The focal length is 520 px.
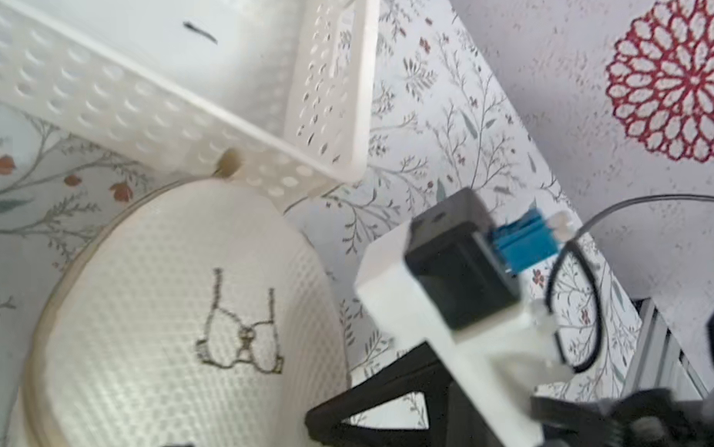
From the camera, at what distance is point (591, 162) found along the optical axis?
2.046 feet

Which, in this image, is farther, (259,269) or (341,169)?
(341,169)

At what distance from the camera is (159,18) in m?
0.319

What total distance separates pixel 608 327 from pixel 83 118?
1.698 ft

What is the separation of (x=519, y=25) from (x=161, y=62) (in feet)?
1.478

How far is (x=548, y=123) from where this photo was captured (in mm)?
634

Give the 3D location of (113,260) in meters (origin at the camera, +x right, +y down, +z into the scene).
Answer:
(-0.088, 0.011, 0.192)

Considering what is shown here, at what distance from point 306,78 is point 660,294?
534 mm

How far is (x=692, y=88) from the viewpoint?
0.527 m

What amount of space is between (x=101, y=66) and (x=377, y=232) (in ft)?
0.700

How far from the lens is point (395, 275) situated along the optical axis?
0.167 meters

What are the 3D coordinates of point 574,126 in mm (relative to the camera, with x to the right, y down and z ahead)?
(266, -113, 618)

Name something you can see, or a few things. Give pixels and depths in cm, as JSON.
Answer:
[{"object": "blue connector", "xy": [523, 242], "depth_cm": 16.8}]

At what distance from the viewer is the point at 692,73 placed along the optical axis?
52.2 centimetres

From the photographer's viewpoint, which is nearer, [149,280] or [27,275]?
[149,280]

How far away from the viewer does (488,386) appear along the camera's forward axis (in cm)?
17.5

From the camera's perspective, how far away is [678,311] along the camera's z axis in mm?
640

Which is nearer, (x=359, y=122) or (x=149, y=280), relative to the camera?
(x=149, y=280)
